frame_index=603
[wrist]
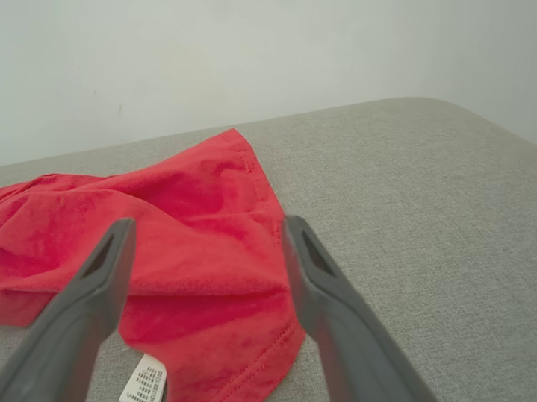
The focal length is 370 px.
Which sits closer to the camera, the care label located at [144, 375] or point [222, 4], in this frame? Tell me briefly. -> The nearer one is the care label located at [144, 375].
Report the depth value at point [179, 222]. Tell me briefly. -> Roughly 277 millimetres.
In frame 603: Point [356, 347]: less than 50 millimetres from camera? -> no
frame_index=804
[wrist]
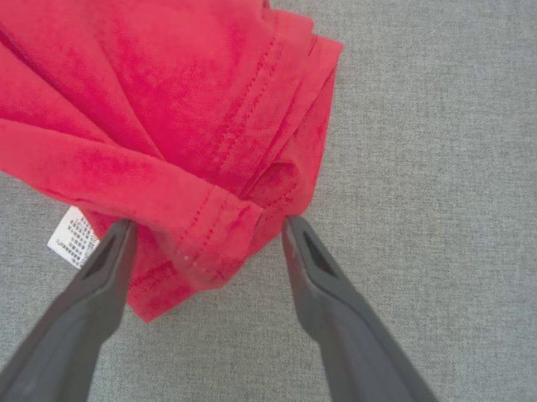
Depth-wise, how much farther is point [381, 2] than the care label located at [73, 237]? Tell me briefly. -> Something like 40 millimetres.
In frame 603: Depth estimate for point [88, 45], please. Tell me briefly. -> Roughly 578 millimetres from the viewpoint.
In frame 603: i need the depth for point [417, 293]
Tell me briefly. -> Somewhere near 238 millimetres.
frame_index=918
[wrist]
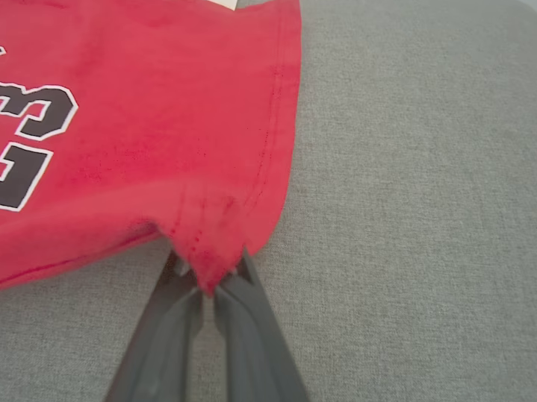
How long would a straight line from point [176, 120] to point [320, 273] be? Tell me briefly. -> Around 134 millimetres, point to point.
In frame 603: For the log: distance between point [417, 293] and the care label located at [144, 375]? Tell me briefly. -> It comes to 173 millimetres.
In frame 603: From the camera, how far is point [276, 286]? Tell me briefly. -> I'd say 210 millimetres.
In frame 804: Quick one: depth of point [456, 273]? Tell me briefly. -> It's 168 millimetres away.
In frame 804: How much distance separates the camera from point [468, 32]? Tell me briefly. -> 192 millimetres or so.
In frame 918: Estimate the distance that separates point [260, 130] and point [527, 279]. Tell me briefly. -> It comes to 177 millimetres.
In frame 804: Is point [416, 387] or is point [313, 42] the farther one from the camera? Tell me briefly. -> Point [313, 42] lies farther out.
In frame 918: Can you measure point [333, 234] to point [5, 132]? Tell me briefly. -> About 215 millimetres apart.
